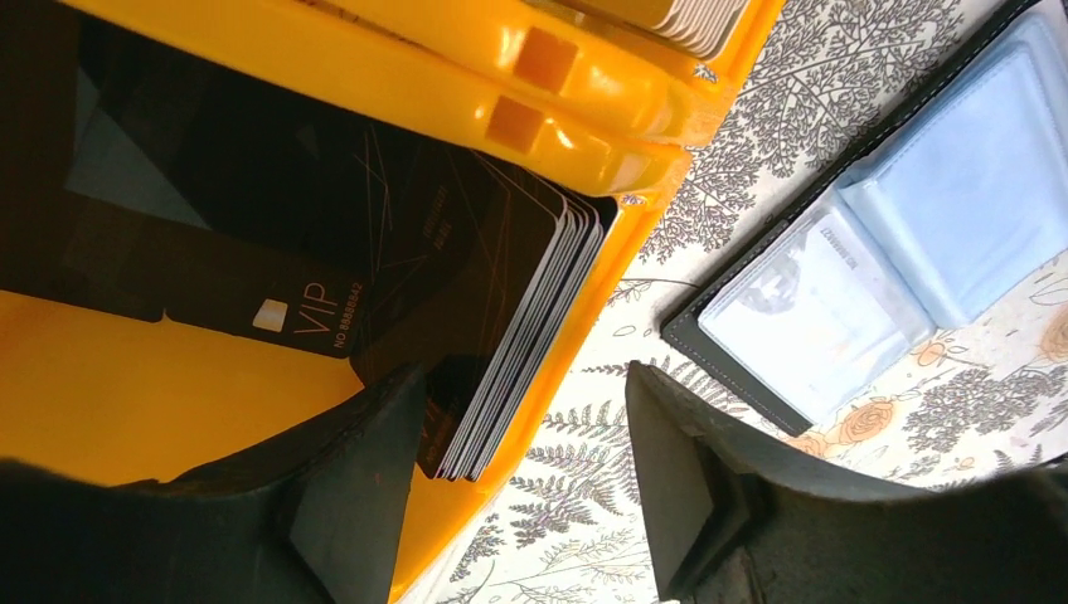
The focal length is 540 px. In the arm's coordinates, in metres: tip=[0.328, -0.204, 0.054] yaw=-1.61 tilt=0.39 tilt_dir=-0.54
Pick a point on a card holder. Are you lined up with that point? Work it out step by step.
Card holder: pixel (758, 389)
Where the gripper would land: (528, 375)
Gap right in the picture ~ 0.103 m
Gap up in the picture ~ -0.050 m
Picture right, in the arm's axes = (cos(yaw), sin(yaw)) = (cos(-1.61), sin(-1.61)) = (-0.039, -0.999)
Picture up, in the arm's axes = (-sin(yaw), cos(yaw)) = (0.999, -0.039)
Move = gap right * picture right + gap up * picture up = 0.103 * (-0.039, -0.999) + (-0.050) * (0.999, -0.039) = (-0.054, -0.101) m
New position = tip + move = (0.328, -0.204) + (-0.054, -0.101) = (0.274, -0.305) m
Distance to move = sqrt((-0.054)**2 + (-0.101)**2) = 0.115 m
Lined up (within 0.02 m)? 0.115 >= 0.02, so no
